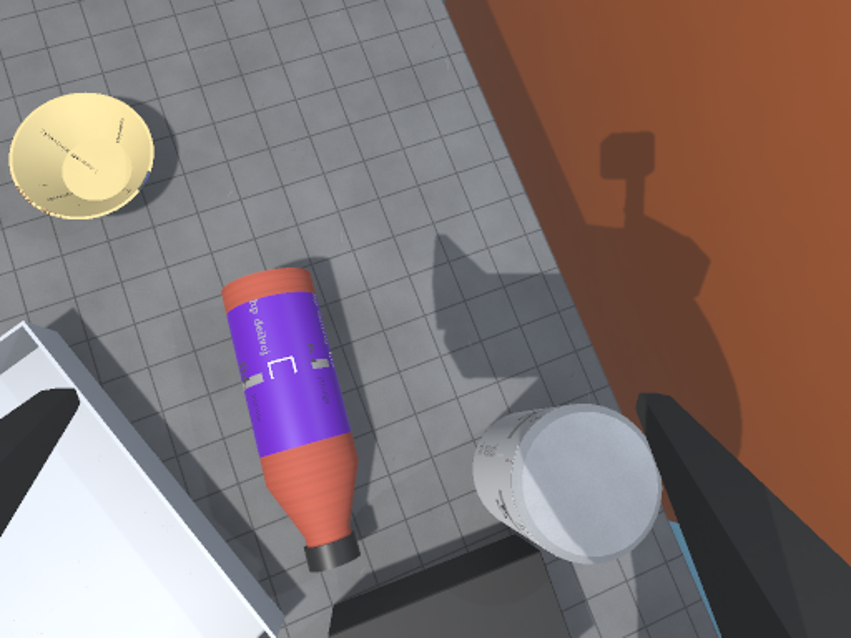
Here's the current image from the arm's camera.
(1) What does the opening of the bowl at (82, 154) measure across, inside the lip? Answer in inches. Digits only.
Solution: 3
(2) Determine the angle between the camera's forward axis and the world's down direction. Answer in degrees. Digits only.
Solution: 12
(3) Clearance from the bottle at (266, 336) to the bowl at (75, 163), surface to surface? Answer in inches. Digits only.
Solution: 3
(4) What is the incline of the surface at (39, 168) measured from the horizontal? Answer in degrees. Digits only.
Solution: 47
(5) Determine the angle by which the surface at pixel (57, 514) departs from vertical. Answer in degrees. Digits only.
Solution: 90
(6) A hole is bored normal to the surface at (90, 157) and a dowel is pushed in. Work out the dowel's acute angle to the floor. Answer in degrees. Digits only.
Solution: 90
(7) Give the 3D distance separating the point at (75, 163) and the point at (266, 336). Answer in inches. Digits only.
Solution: 7
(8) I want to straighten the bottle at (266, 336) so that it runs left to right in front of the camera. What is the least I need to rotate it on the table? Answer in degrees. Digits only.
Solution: 74
